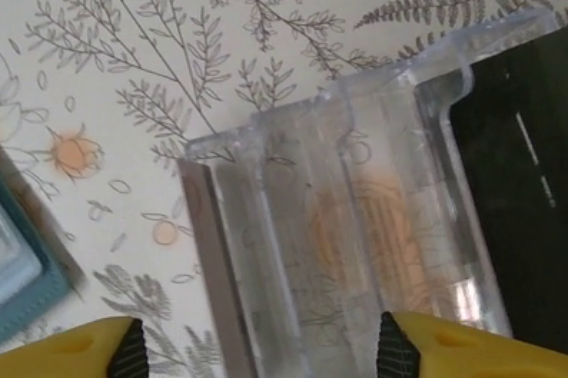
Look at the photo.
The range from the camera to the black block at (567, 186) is 130 mm.
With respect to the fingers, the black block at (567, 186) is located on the right.
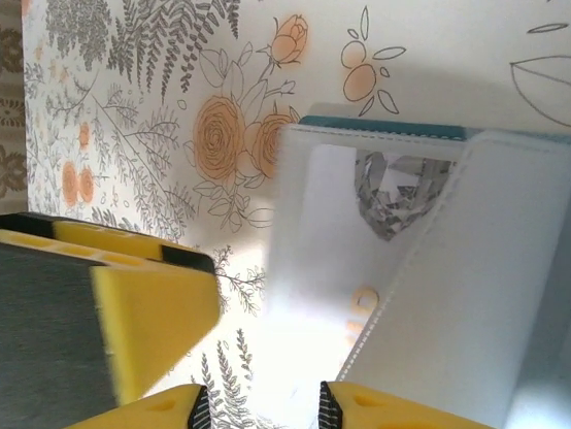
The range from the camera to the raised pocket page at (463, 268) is 103 mm.
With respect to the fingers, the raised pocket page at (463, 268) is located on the right.
